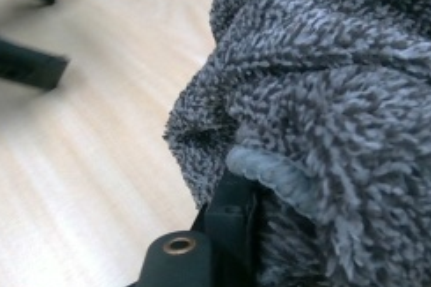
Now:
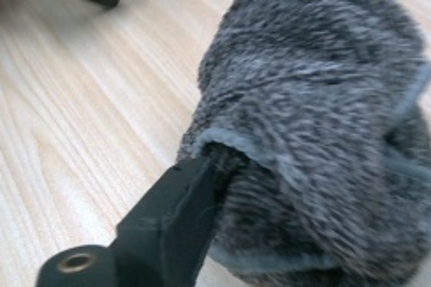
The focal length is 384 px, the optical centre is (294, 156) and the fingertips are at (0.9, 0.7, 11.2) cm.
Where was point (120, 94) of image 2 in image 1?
[48, 186]
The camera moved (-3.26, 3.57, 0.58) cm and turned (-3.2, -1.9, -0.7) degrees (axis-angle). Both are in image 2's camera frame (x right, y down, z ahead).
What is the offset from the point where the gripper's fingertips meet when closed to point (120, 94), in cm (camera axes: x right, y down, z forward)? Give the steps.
Match in image 1: (48, 186)
Lens distortion: small
Corrected for the turn = (48, 186) rotated by (3.2, 1.9, 0.7) degrees = (66, 161)
Disparity in y = 161 − 94 = 67 px
Pixels from centre = 161 − 156 = 5 px
Depth = (focal length × move down − pixels from centre × move ahead) ÷ disparity = (384 × 3.57 − 5 × 0.58) ÷ 67 = (1370.88 − 2.9) ÷ 67 = 1367.98 ÷ 67 = 20.4 cm
Right of the camera = (x − centre x) × depth ÷ focal length = (120 − 294) × 20.4 ÷ 384 = -9.2 cm
Down from the camera = (y − centre y) × depth ÷ focal length = (94 − 156) × 20.4 ÷ 384 = -3.3 cm
From the fingertips = (right, down, depth) − fingertips = (-9.2, -3.3, 20.4) − (0.9, 0.7, 11.2) = (-10.1, -4.0, 9.2) cm
Would closing now pinch that exact spot? no
